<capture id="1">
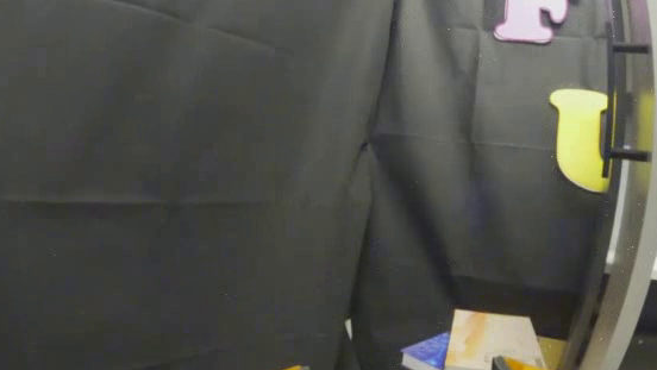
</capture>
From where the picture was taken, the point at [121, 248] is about 64.0 centimeters away.
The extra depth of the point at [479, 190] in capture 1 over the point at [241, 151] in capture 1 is 17.6 centimeters.
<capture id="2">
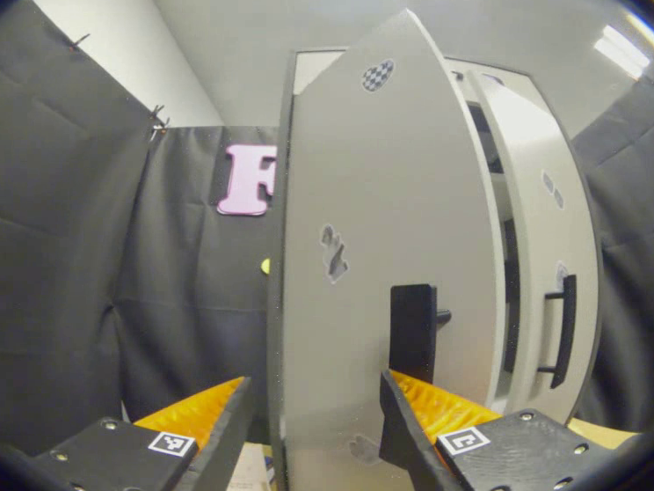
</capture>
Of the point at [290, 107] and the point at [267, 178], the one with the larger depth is the point at [267, 178].
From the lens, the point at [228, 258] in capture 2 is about 88.0 centimeters away.
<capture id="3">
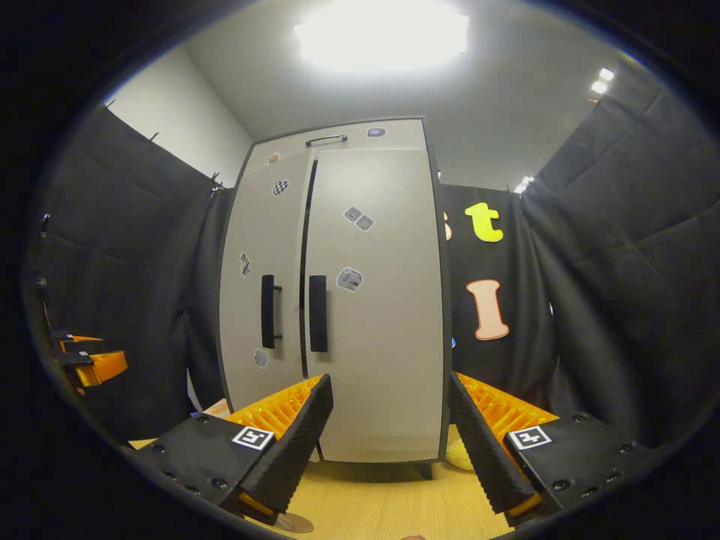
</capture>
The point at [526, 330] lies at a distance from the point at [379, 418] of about 85.7 centimeters.
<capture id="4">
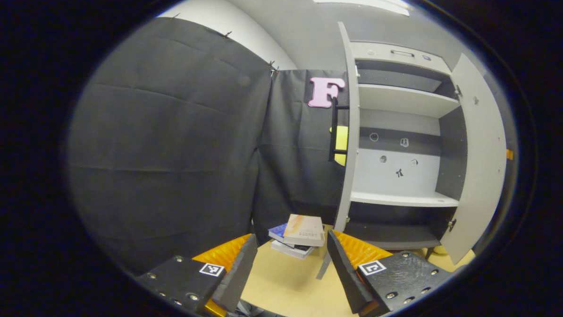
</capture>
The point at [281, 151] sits 109.8 centimeters from the camera.
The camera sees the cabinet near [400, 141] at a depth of 52.9 centimeters.
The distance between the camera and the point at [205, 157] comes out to 77.5 centimeters.
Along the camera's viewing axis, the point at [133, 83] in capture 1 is 61.7 centimeters out.
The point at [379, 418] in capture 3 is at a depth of 37.4 centimeters.
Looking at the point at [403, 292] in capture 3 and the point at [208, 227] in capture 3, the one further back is the point at [208, 227] in capture 3.
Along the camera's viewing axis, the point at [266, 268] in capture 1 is 89.7 centimeters out.
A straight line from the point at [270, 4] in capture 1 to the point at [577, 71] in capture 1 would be 84.2 centimeters long.
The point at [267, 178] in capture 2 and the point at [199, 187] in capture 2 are 26.2 centimeters apart.
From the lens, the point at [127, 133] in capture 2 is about 83.7 centimeters away.
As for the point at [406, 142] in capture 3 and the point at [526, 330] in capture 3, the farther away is the point at [526, 330] in capture 3.
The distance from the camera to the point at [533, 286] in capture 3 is 90.9 centimeters.
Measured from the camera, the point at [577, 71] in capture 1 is 84.6 centimeters away.
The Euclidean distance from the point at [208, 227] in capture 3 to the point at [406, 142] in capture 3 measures 134.1 centimeters.
